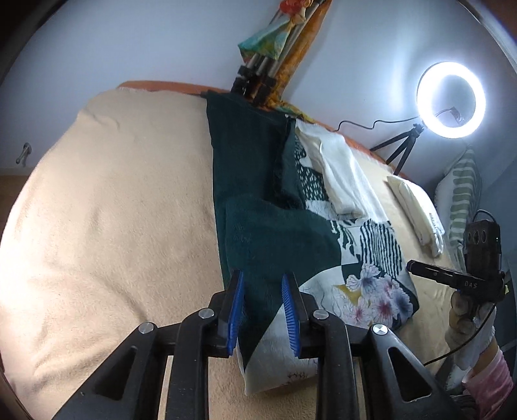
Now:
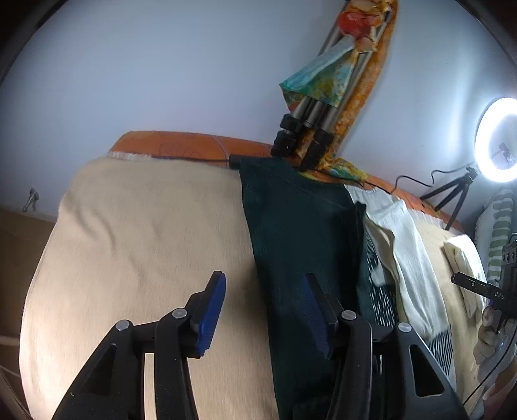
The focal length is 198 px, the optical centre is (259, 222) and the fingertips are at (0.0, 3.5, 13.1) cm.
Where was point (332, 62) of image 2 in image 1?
[272, 30]
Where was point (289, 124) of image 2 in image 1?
[243, 72]
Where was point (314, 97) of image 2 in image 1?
[262, 54]
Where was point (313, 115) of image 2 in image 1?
[262, 66]
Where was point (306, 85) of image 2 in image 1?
[255, 45]
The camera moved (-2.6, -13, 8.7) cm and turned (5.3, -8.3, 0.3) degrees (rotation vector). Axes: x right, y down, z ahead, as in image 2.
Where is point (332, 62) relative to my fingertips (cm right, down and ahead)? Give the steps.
Same point in image 1: (272, 30)
Lens distortion: too large to triangulate
Depth by eye: about 15.5 cm
Right of the camera: about 8.1 cm
Down from the camera: about -17.9 cm
Offset = (right, down, depth) - fingertips = (8.1, -17.9, 15.5) - (0.0, 3.5, 13.1) = (8.1, -21.4, 2.4) cm
Between the fingers? no
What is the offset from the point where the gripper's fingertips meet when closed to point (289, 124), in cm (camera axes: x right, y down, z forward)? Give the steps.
Same point in image 1: (243, 72)
Lens distortion: too large to triangulate
Depth by eye: about 24.0 cm
Right of the camera: about 4.0 cm
Down from the camera: about -13.1 cm
Offset = (right, down, depth) - fingertips = (4.0, -13.1, 24.0) - (0.0, 3.5, 13.1) = (4.0, -16.6, 10.9) cm
Between the fingers? no
